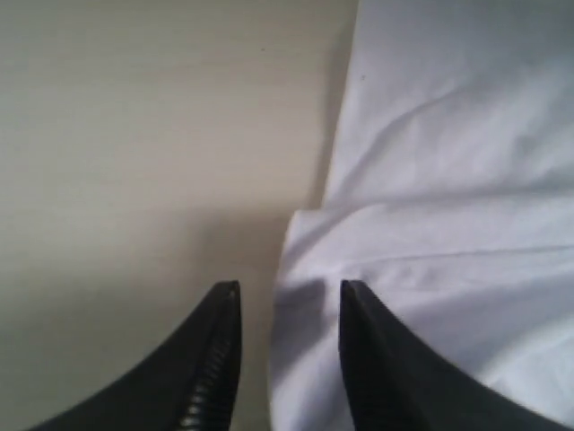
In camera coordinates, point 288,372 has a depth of 12.6 cm.
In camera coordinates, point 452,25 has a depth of 16.5 cm.
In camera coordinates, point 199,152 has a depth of 15.9 cm.
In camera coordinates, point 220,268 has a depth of 14.5 cm.
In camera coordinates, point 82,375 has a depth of 13.8 cm.
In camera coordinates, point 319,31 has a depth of 17.0 cm.
